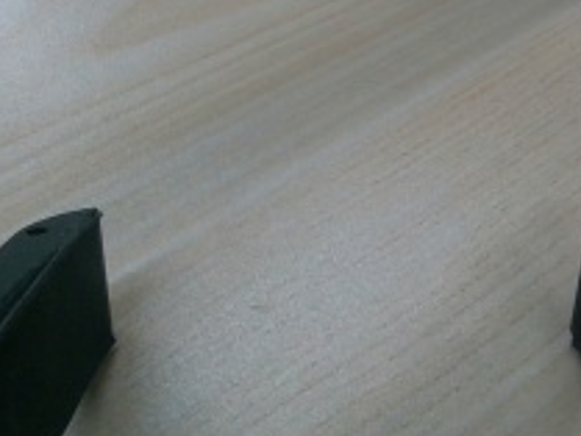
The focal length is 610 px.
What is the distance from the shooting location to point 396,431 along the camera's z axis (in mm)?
102

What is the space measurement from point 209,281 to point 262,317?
0.01m

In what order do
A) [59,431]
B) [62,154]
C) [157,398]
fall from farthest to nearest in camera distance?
[62,154] → [157,398] → [59,431]

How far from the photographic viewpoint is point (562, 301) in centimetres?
11.3

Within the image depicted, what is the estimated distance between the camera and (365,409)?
0.10 m

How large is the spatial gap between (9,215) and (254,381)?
2.31 inches

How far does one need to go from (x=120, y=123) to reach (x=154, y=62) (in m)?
0.02

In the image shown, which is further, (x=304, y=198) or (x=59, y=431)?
(x=304, y=198)

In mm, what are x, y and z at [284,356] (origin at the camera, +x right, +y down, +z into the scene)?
(-1, 25, 108)

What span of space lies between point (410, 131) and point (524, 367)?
0.05m

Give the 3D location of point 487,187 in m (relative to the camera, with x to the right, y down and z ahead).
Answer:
(0.041, -0.006, 0.124)

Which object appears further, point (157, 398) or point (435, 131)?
point (435, 131)

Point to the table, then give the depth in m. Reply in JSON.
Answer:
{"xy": [293, 120], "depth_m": 0.131}

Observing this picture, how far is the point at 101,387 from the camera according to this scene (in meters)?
0.10

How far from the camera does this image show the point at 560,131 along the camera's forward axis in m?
0.13

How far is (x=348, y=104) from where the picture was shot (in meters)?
0.13

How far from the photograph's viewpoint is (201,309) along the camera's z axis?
11.1 cm

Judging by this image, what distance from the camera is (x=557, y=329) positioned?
0.11m
